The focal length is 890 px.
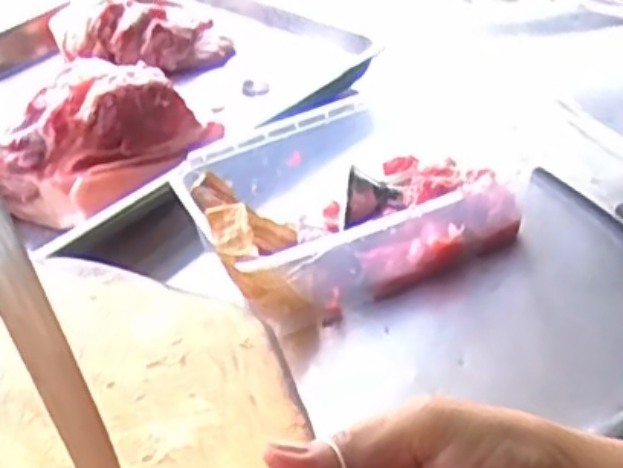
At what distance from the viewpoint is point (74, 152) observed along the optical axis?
72.9 cm

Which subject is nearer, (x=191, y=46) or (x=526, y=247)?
(x=526, y=247)

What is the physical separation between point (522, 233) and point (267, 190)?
8.08 inches

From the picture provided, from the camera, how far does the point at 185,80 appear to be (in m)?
0.942

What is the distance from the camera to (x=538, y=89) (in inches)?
40.18

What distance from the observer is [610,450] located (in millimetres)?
303

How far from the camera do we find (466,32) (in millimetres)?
1037

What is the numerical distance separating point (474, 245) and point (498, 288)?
38 millimetres

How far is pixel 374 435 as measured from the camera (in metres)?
0.301

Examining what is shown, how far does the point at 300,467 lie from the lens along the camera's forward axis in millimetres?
299

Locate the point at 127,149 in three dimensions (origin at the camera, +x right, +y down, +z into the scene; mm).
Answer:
(-153, -71, 735)

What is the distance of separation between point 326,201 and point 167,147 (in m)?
0.147

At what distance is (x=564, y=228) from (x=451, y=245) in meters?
0.102

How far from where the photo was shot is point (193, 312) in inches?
20.66

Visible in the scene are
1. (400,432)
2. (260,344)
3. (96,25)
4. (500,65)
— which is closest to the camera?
(400,432)

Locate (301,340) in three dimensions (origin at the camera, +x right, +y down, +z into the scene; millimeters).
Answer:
(-7, 77, 641)

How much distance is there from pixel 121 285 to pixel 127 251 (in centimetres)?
13.0

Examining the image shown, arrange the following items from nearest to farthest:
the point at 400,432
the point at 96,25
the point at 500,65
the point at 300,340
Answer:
the point at 400,432, the point at 300,340, the point at 96,25, the point at 500,65

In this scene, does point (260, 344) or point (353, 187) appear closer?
point (260, 344)

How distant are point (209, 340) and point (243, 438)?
0.246 ft

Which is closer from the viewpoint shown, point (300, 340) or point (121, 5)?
point (300, 340)

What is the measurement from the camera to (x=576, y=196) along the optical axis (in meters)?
0.713

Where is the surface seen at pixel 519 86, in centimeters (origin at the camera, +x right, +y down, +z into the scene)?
(24.2, -17.1, 103.2)
